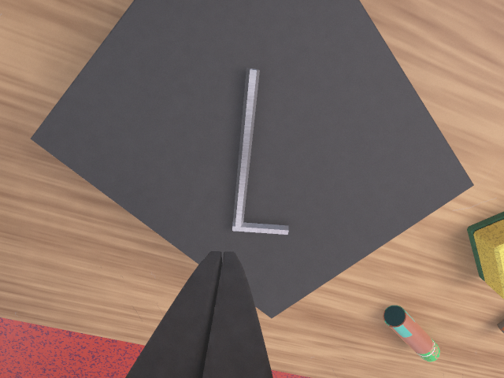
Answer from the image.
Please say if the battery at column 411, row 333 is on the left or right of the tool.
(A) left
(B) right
B
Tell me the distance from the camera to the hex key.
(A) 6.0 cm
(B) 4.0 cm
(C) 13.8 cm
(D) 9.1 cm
C
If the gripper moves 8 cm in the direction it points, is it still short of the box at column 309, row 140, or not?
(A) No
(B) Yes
A
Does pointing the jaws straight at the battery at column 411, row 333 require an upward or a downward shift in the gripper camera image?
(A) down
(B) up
A
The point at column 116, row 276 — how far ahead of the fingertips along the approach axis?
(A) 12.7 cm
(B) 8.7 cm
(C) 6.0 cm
B
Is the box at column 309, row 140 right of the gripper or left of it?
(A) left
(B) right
B
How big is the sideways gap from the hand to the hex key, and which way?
right 0.9 cm
